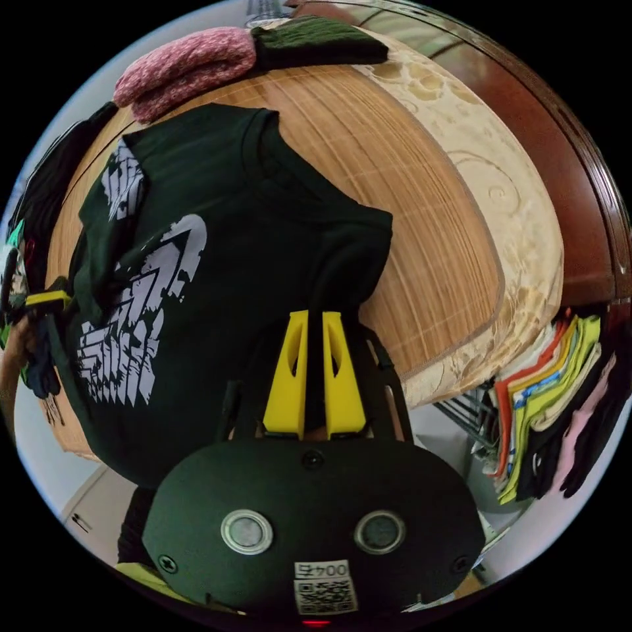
The distance between the lens and the surface at (419, 273) is 227 millimetres.
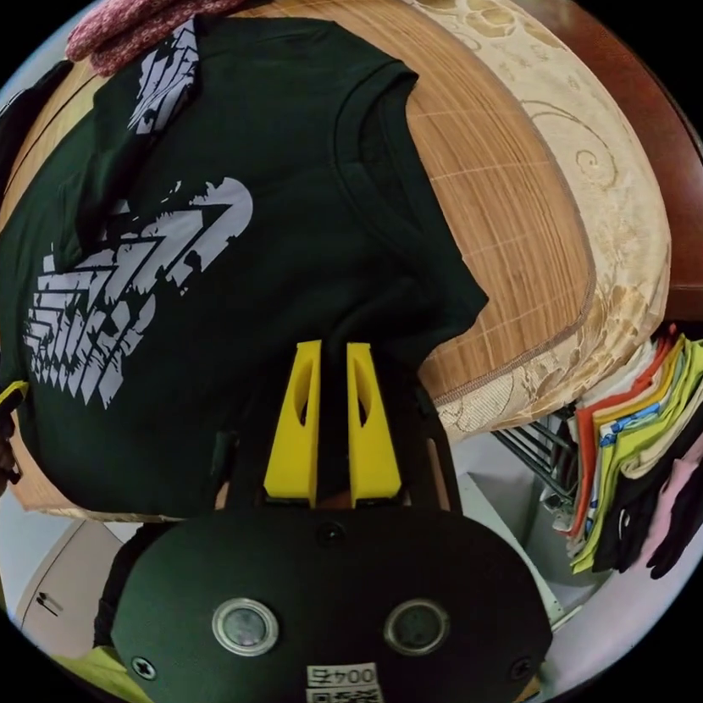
The distance between the lens and the surface at (518, 366) is 239 millimetres.
